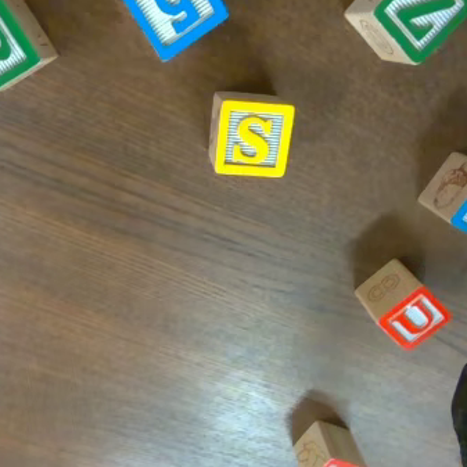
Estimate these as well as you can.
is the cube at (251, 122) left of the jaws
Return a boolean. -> False
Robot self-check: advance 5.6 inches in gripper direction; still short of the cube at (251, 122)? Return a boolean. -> False
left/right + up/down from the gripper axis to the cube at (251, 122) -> Right: 0.8 inches; up: 1.4 inches
